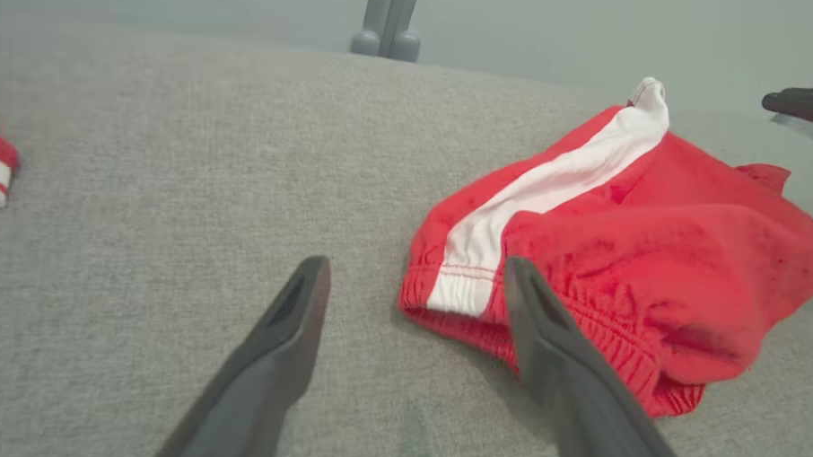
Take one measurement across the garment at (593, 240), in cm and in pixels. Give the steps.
True size ~ 13.2 cm
Endpoints: (493, 171), (757, 354)
Apparent size = sqrt((757 - 493)**2 + (354 - 171)**2) = 321 px
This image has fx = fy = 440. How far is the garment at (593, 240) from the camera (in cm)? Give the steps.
Depth = focal length * true size / apparent size = 440 * 13.2 / 321 = 18.1 cm
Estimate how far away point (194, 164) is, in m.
0.202
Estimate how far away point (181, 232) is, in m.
0.178
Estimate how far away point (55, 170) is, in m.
0.181
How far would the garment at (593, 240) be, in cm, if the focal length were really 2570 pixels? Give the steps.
Depth = focal length * true size / apparent size = 2570 * 13.2 / 321 = 105.7 cm
